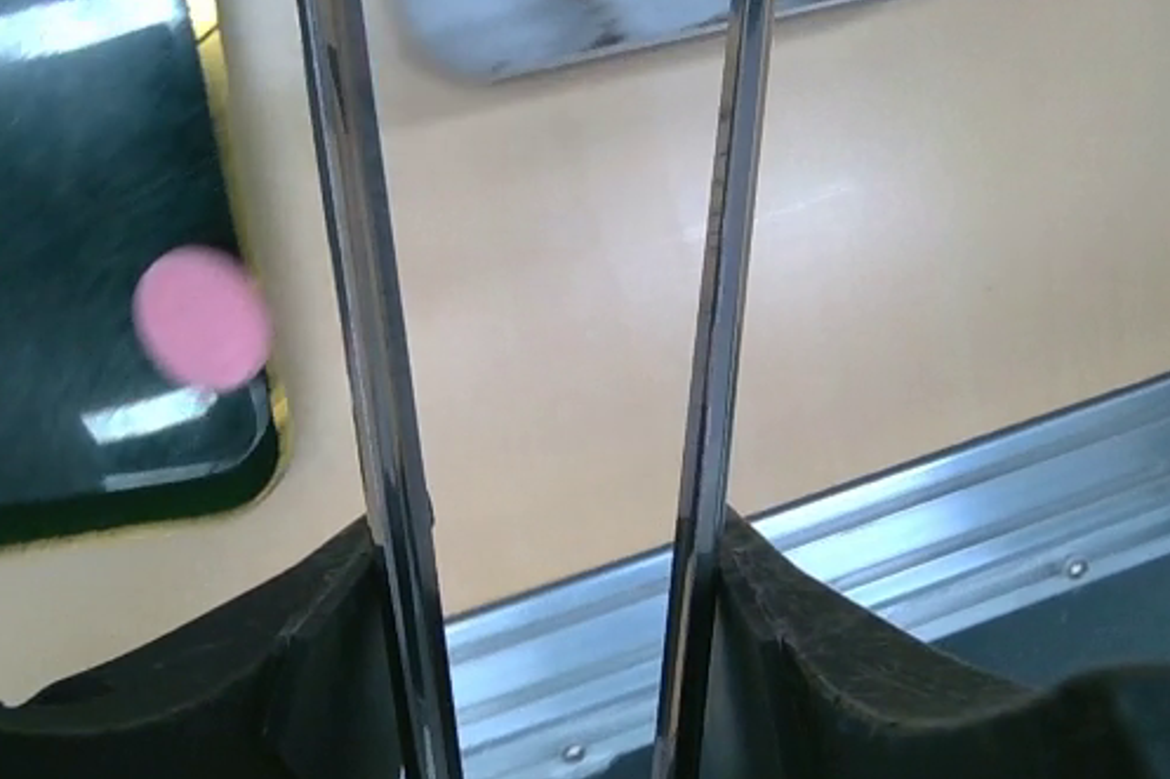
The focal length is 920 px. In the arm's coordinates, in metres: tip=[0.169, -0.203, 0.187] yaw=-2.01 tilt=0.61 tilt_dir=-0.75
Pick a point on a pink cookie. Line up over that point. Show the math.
Pink cookie: at (203, 318)
Going straight down, the gripper lands at: (464, 302)
Error right in the image ~ -0.081 m
Error up in the image ~ 0.003 m
Image right, in the arm's axes = (cos(yaw), sin(yaw)) = (cos(-2.01), sin(-2.01)) = (-0.425, -0.905)
Image up, in the arm's axes = (-sin(yaw), cos(yaw)) = (0.905, -0.425)
Move = error right * image right + error up * image up = -0.081 * (-0.425, -0.905) + 0.003 * (0.905, -0.425) = (0.037, 0.072) m
New position = tip + move = (0.169, -0.203) + (0.037, 0.072) = (0.206, -0.131) m
Length of the move = sqrt(0.037**2 + 0.072**2) = 0.081 m
Lined up to begin with (within 0.02 m)? 0.081 >= 0.02, so no
